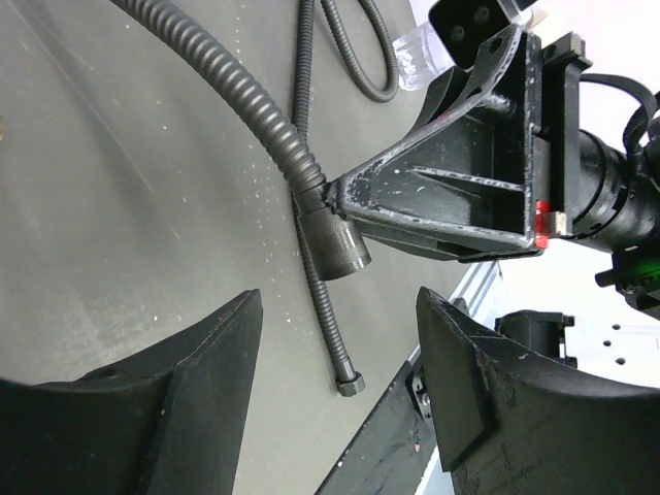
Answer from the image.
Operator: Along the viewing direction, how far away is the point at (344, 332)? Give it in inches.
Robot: 15.0in.
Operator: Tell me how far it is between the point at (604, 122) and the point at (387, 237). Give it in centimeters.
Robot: Roughly 57.9cm.
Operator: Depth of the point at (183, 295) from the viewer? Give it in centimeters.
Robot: Estimated at 25.7cm.
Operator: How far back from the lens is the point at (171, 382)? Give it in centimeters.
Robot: Estimated at 7.7cm.
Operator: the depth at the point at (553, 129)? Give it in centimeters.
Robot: The camera is 17.7cm from the point at (553, 129).
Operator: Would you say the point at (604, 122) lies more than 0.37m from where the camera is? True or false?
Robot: True.
